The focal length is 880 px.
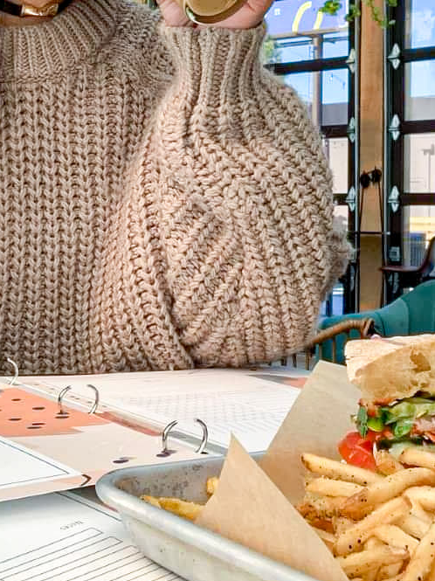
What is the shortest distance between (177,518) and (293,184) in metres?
0.82

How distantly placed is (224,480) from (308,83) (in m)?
7.51

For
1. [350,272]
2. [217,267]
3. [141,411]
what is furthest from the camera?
[350,272]

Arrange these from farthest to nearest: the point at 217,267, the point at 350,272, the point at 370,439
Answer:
1. the point at 350,272
2. the point at 217,267
3. the point at 370,439

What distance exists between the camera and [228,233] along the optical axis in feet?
4.17

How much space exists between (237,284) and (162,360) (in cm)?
17

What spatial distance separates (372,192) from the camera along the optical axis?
732 centimetres

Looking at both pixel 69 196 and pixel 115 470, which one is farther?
pixel 69 196

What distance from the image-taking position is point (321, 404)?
2.56 feet

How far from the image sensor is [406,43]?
23.4 feet

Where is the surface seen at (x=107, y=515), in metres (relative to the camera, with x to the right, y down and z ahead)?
(-0.08, 0.15, 0.62)

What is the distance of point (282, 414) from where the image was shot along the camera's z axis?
0.95 metres

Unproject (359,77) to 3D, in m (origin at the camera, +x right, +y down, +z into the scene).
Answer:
(1.19, -1.78, 7.32)

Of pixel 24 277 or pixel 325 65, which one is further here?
pixel 325 65

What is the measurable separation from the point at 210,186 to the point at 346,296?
21.4 ft

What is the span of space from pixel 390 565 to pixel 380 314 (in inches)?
149

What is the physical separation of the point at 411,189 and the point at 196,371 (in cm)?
624

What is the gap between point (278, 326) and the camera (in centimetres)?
128

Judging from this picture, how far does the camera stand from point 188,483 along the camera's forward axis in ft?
1.98

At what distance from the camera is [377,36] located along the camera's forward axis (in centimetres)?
718

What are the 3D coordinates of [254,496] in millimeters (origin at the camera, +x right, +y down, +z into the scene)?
(19, 105, 474)

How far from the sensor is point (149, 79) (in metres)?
1.49

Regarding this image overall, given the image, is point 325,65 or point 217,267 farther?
point 325,65
